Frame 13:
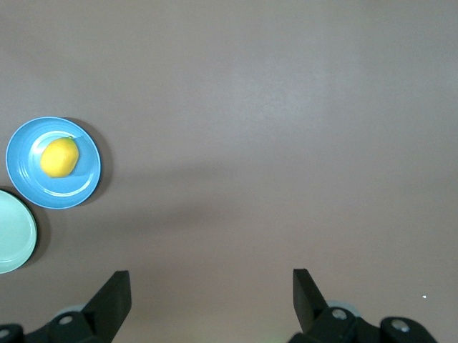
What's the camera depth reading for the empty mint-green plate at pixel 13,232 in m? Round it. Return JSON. {"answer_m": 0.62}
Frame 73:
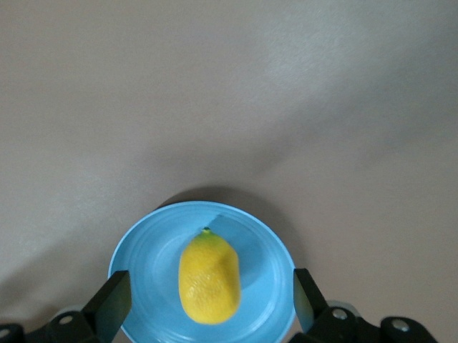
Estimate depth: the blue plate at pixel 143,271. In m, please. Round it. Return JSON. {"answer_m": 0.30}
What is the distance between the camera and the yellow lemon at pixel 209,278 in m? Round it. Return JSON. {"answer_m": 0.24}
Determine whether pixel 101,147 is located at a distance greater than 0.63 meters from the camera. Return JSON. {"answer": false}
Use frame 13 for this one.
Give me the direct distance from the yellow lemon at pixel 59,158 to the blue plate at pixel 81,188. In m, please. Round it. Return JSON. {"answer_m": 0.09}
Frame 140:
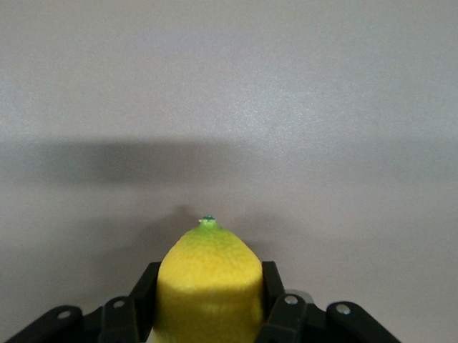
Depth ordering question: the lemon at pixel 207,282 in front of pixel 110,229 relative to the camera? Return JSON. {"answer": true}
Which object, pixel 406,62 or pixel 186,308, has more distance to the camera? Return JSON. {"answer": "pixel 406,62"}
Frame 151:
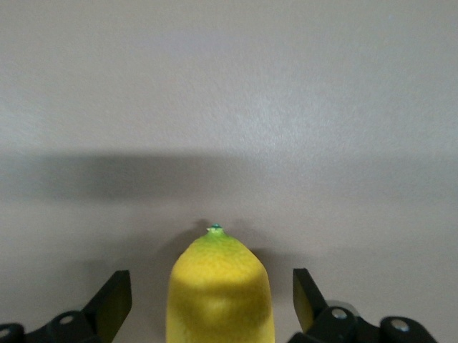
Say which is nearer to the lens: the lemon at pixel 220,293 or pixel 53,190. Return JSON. {"answer": "lemon at pixel 220,293"}
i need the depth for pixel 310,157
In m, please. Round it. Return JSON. {"answer_m": 0.18}
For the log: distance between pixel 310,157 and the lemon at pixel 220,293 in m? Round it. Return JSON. {"answer_m": 0.10}
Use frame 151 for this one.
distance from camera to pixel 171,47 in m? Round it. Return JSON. {"answer_m": 0.17}
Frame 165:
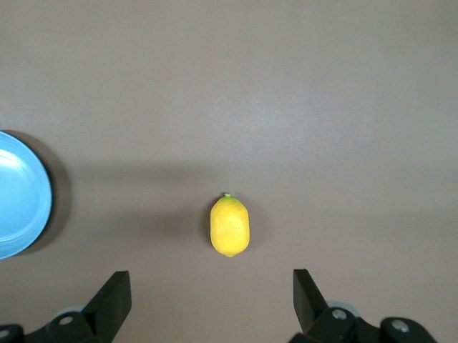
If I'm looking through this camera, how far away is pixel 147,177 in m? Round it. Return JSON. {"answer_m": 0.43}
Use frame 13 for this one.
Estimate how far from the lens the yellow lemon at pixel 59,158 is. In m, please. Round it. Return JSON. {"answer_m": 0.55}
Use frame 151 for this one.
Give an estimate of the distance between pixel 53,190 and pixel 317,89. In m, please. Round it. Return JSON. {"answer_m": 0.18}
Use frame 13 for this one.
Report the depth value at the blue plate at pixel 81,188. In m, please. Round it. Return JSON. {"answer_m": 0.60}
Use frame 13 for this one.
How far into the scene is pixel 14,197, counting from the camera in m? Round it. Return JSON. {"answer_m": 0.60}
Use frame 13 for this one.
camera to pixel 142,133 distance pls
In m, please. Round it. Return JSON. {"answer_m": 0.60}
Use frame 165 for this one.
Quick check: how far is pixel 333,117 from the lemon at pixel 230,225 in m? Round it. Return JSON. {"answer_m": 0.23}
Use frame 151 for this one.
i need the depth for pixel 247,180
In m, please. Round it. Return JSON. {"answer_m": 0.18}
